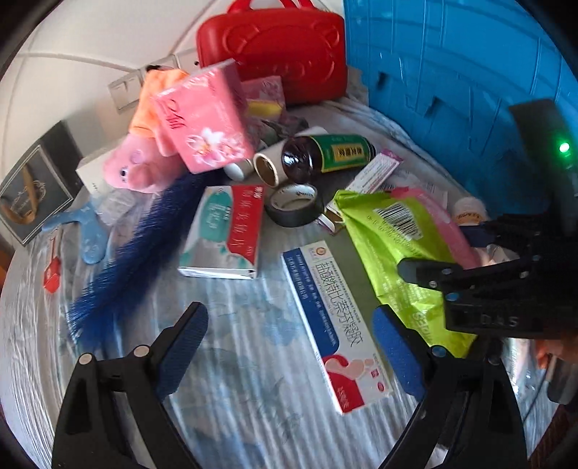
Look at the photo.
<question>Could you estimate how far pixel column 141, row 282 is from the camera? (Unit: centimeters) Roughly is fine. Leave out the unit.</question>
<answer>19</answer>
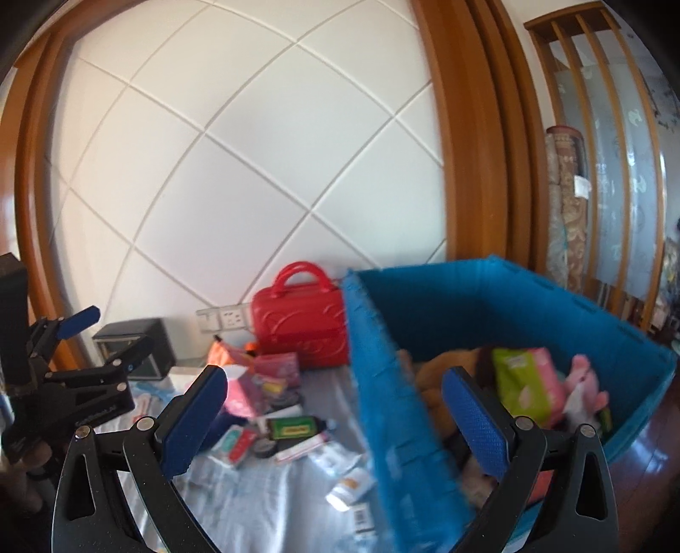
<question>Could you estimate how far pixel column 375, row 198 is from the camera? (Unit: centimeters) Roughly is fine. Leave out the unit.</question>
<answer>76</answer>
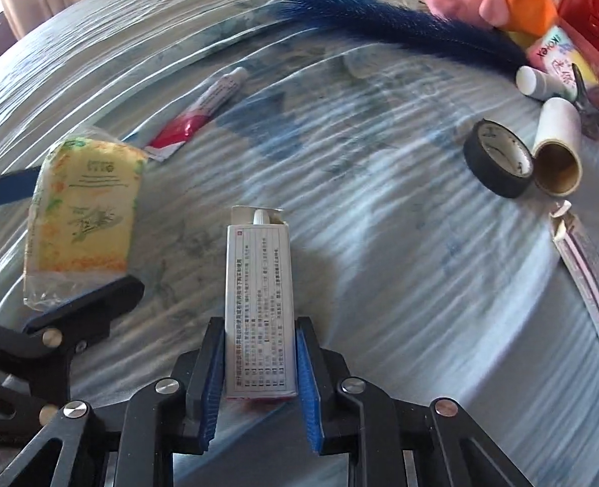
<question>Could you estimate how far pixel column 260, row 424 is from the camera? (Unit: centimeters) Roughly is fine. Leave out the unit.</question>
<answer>11</answer>
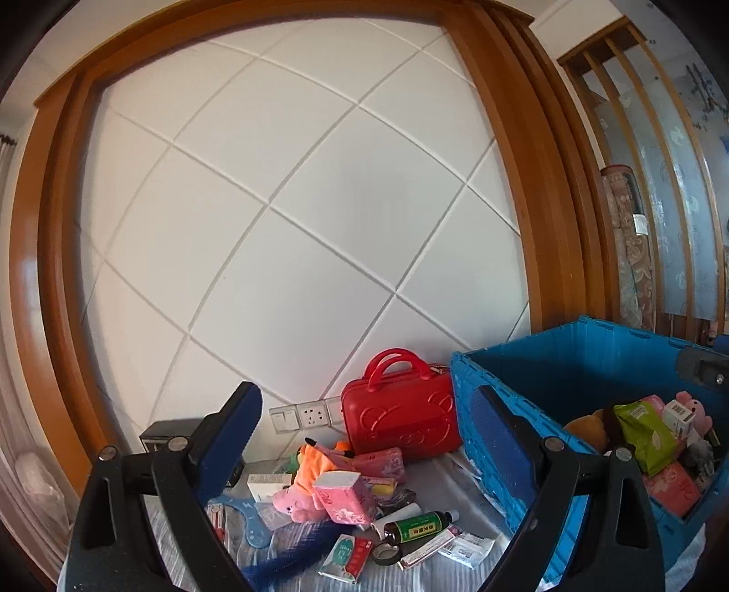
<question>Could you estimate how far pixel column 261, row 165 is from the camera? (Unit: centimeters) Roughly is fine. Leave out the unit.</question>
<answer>66</answer>
